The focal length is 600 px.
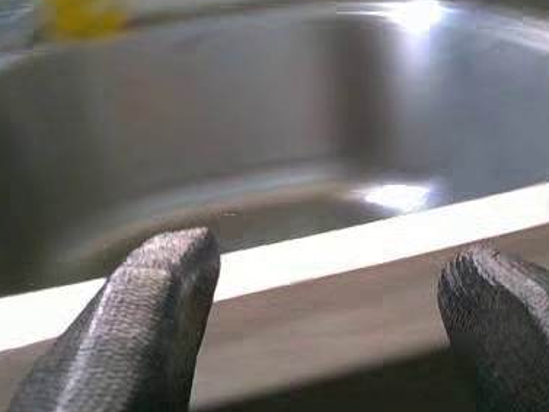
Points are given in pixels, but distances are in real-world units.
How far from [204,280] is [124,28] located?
51.4 centimetres

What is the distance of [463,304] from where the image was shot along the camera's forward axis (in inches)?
3.74

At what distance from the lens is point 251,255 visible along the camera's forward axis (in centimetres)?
17.7

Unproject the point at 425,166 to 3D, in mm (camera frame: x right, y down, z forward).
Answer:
(145, -38, 565)

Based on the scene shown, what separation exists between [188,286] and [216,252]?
0.022 meters

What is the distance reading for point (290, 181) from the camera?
0.630 m

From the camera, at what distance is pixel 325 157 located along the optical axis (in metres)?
0.625

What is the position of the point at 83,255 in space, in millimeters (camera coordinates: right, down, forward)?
(-172, 44, 545)

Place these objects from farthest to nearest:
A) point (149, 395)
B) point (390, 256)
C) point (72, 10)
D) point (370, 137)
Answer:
point (370, 137)
point (72, 10)
point (390, 256)
point (149, 395)

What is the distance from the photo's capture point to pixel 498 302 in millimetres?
83

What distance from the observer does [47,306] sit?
0.166 m

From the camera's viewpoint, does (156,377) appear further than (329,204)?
No

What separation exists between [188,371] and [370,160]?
0.538m

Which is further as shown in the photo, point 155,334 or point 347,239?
point 347,239

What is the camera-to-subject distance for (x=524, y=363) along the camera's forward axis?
0.242ft

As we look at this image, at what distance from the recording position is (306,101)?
1.977ft

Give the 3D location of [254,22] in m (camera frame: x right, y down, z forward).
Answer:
(-0.019, -0.176, 0.570)

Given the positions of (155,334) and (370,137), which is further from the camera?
(370,137)

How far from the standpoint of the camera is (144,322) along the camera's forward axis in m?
0.071

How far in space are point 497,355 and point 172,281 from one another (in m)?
0.045

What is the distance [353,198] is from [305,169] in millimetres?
61

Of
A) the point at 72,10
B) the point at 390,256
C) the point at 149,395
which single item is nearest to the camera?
the point at 149,395

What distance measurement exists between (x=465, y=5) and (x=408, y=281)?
42.3 cm
